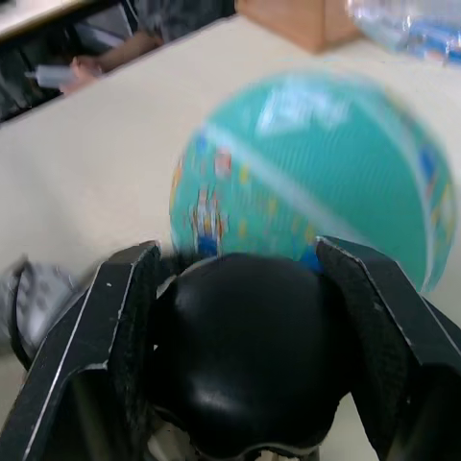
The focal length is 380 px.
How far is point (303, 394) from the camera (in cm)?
6.6
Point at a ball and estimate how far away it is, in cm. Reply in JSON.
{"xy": [308, 156], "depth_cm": 18.2}
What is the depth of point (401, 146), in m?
0.183
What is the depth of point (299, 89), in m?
0.207
